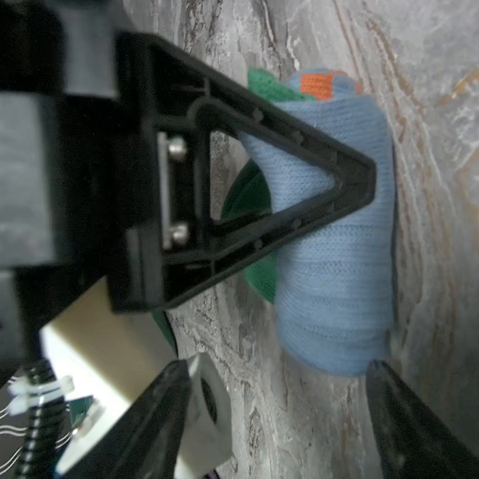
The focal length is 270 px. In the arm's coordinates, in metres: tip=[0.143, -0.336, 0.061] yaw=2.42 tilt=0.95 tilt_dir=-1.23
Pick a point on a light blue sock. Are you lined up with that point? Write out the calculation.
Light blue sock: pixel (333, 248)
Going straight down, the gripper lands at: (308, 365)
Offset right in the picture ≈ 0.010 m
Offset up in the picture ≈ 0.043 m
Picture right, in the arm's axes = (cos(yaw), sin(yaw)) = (cos(2.42), sin(2.42)) = (-0.751, 0.661)
Picture up, in the arm's axes = (-sin(yaw), cos(yaw)) = (-0.661, -0.751)
Move = offset right · picture right + offset up · picture up = 0.010 · (-0.751, 0.661) + 0.043 · (-0.661, -0.751) = (-0.036, -0.026) m
Target = tip + move = (0.143, -0.336) + (-0.036, -0.026) = (0.107, -0.362) m
Length of the move = √((-0.036)² + (-0.026)²) = 0.044 m
Lined up (within 0.02 m)? 0.044 ≥ 0.02, so no
